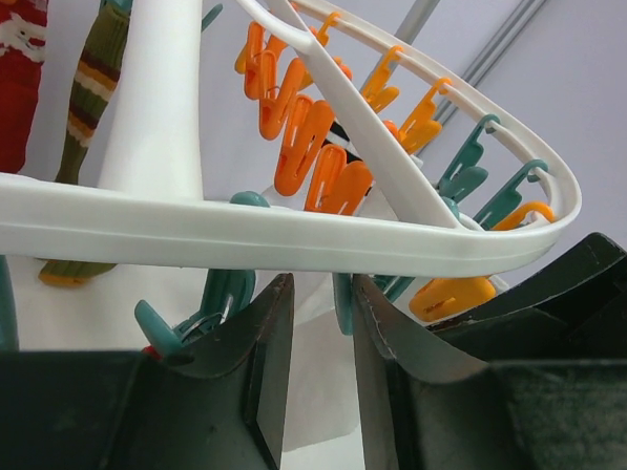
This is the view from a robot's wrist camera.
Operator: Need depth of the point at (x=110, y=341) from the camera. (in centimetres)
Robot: 46.3cm
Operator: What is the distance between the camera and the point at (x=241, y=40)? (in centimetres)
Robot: 55.0cm
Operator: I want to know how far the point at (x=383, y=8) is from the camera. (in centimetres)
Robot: 61.6cm
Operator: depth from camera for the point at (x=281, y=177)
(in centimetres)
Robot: 23.3cm
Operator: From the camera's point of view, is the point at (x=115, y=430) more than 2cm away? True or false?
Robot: true
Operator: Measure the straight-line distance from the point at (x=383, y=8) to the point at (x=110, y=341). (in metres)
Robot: 0.594m
